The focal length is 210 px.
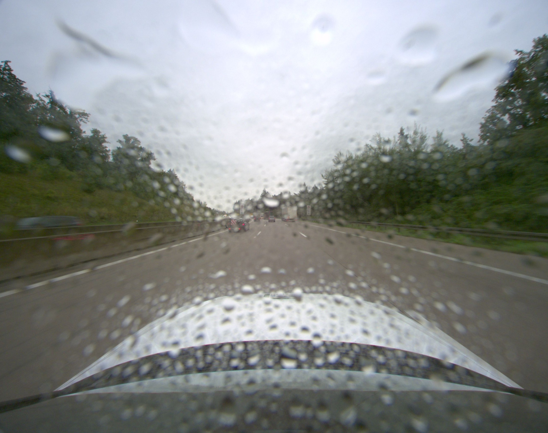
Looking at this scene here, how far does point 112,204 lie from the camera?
43.3 metres

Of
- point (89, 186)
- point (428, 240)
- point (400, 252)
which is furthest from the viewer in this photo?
point (89, 186)

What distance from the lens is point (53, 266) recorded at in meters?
6.18

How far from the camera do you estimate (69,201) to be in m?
34.1

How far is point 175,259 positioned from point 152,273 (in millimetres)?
1916

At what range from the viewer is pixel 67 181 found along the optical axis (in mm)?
40172

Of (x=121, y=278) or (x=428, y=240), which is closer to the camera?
(x=121, y=278)

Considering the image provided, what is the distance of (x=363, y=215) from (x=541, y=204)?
854 inches

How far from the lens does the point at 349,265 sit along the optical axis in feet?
20.3

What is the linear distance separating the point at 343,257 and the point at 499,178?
645 inches

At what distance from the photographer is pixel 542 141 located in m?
13.4

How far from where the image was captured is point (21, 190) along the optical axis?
95.6 ft

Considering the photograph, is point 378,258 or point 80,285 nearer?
point 80,285

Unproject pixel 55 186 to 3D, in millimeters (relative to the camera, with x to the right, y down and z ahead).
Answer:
(-38845, -4966, 35750)

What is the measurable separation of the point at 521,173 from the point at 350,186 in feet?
83.0

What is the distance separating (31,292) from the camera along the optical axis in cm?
443

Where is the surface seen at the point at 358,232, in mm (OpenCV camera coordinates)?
(6953, 1481, 17649)

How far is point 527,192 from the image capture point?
38.9 ft

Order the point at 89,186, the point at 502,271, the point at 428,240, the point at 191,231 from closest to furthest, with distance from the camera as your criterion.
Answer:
the point at 502,271 → the point at 428,240 → the point at 191,231 → the point at 89,186

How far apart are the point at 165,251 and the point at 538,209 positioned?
18616 millimetres

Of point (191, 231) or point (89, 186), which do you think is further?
point (89, 186)

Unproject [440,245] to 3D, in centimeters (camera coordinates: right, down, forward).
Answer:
(776, 144, 980)

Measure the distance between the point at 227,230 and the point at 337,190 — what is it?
29.7m
